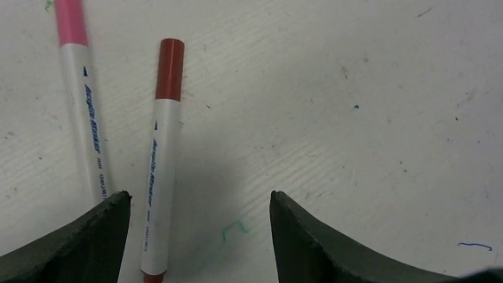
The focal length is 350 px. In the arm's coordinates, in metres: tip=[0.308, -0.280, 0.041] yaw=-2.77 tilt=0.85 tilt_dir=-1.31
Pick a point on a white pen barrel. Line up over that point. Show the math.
White pen barrel: at (163, 148)
Where the gripper would land: (199, 186)
Gap right in the picture ≈ -0.018 m
Gap up in the picture ≈ 0.020 m
Picture right, in the arm's axes = (cos(yaw), sin(yaw)) = (cos(-2.77), sin(-2.77)) = (-0.932, -0.363)
Picture up, in the arm's axes = (-sin(yaw), cos(yaw)) = (0.363, -0.932)
Move = gap right × picture right + gap up × picture up = -0.018 × (-0.932, -0.363) + 0.020 × (0.363, -0.932) = (0.024, -0.012) m
New position = tip + move = (0.308, -0.280) + (0.024, -0.012) = (0.332, -0.292) m
Distance to move = √(0.024² + (-0.012)²) = 0.027 m
Lined up before moving (within 0.02 m)? 0.027 ≥ 0.02, so no
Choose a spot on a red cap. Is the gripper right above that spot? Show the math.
Red cap: at (170, 72)
Where the gripper would land: (199, 186)
Gap right in the picture ≈ -0.016 m
Gap up in the picture ≈ 0.057 m
Picture right, in the arm's axes = (cos(yaw), sin(yaw)) = (cos(-2.77), sin(-2.77)) = (-0.932, -0.363)
Picture up, in the arm's axes = (-sin(yaw), cos(yaw)) = (0.363, -0.932)
Move = gap right × picture right + gap up × picture up = -0.016 × (-0.932, -0.363) + 0.057 × (0.363, -0.932) = (0.036, -0.047) m
New position = tip + move = (0.308, -0.280) + (0.036, -0.047) = (0.344, -0.327) m
Distance to move = √(0.036² + (-0.047)²) = 0.059 m
Lined up (within 0.02 m)? 0.059 ≥ 0.02, so no
